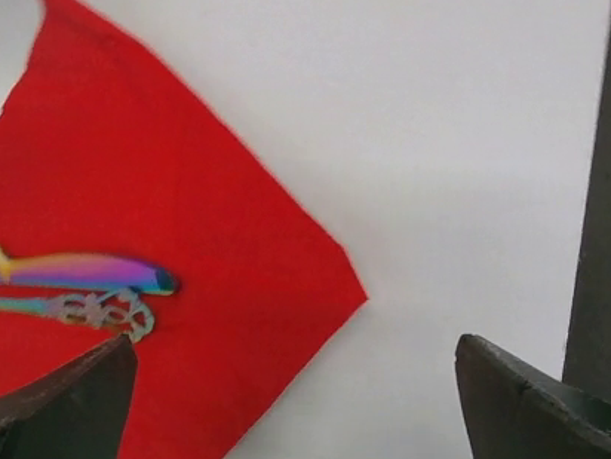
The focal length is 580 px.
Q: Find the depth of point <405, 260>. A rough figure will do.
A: It's 22 cm away.
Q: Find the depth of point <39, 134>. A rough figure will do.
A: It's 28 cm away.
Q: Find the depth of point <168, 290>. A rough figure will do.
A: It's 25 cm away.
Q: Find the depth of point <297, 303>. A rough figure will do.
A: It's 23 cm away.
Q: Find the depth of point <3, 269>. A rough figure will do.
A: It's 28 cm away.
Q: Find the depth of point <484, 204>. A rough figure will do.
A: It's 21 cm away.
